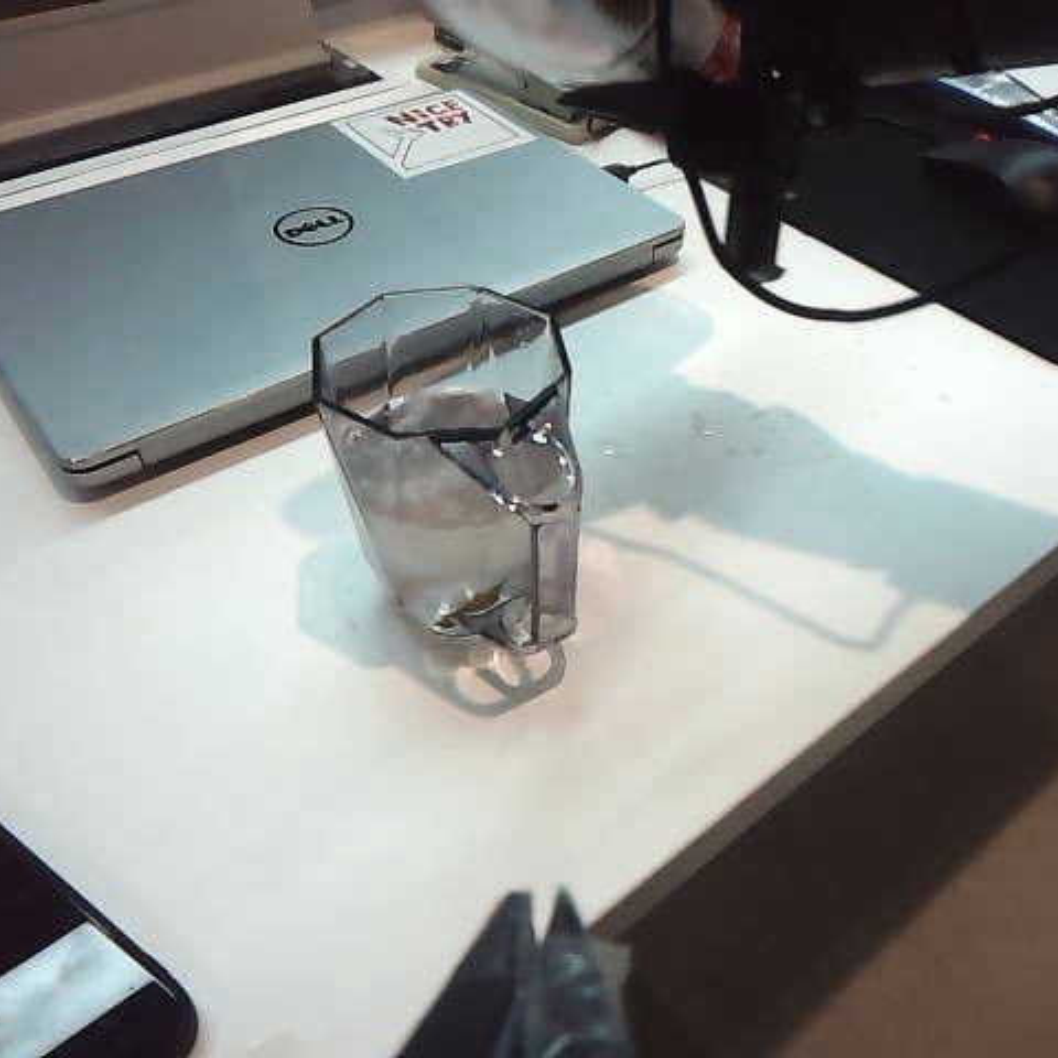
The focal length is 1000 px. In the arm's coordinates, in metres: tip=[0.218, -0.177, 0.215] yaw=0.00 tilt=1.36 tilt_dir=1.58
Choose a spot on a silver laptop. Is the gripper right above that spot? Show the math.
Silver laptop: at (148, 307)
Where the gripper would land: below the image
Gap right in the image ≈ -0.222 m
Gap up in the image ≈ 0.367 m
Image right, in the arm's axes = (cos(yaw), sin(yaw)) = (cos(0.00), sin(0.00)) = (1.000, 0.000)
Image up, in the arm's axes = (-sin(yaw), cos(yaw)) = (0.000, 1.000)
Move = gap right × image right + gap up × image up = -0.222 × (1.000, 0.000) + 0.367 × (0.000, 1.000) = (-0.222, 0.367) m
Target = tip + move = (0.218, -0.177) + (-0.222, 0.367) = (-0.004, 0.190) m
Distance to move = √((-0.222)² + 0.367²) = 0.429 m
Lined up (within 0.02 m)? 0.429 ≥ 0.02, so no
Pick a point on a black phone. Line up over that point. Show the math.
Black phone: at (23, 970)
Where the gripper would land: below the image
Gap right in the image ≈ -0.156 m
Gap up in the image ≈ 0.075 m
Image right, in the arm's axes = (cos(yaw), sin(yaw)) = (cos(0.00), sin(0.00)) = (1.000, 0.000)
Image up, in the arm's axes = (-sin(yaw), cos(yaw)) = (0.000, 1.000)
Move = gap right × image right + gap up × image up = -0.156 × (1.000, 0.000) + 0.075 × (0.000, 1.000) = (-0.156, 0.075) m
Target = tip + move = (0.218, -0.177) + (-0.156, 0.075) = (0.062, -0.102) m
Distance to move = √((-0.156)² + 0.075²) = 0.173 m
Already lined up (within 0.02 m)? 0.173 ≥ 0.02, so no
